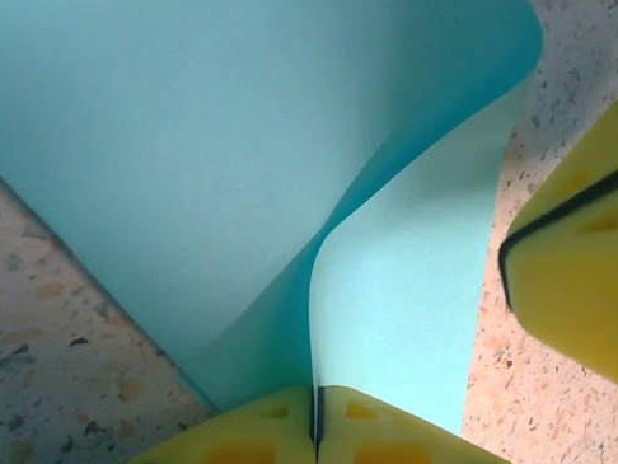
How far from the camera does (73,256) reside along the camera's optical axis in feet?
0.230

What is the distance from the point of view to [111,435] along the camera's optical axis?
7.7 centimetres

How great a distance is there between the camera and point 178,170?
0.250ft

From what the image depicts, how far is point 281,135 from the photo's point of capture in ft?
0.276

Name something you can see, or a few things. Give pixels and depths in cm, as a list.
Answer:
- paper (224, 117): 7.8 cm

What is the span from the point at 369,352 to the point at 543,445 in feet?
0.250

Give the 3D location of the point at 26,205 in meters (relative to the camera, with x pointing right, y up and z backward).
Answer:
(-0.038, 0.004, -0.066)

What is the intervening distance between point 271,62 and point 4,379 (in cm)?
6.2

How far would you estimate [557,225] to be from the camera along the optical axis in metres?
0.069

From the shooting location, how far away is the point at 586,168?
76 millimetres

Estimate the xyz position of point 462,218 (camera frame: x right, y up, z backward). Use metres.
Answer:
(0.034, 0.003, -0.109)

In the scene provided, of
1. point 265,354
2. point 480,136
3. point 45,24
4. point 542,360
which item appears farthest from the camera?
point 542,360

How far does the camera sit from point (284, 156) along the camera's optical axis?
0.085m

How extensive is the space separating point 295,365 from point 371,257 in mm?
25

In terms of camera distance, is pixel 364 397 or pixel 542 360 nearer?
pixel 364 397

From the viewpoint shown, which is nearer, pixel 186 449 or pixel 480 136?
pixel 186 449

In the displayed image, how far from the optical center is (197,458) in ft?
0.218
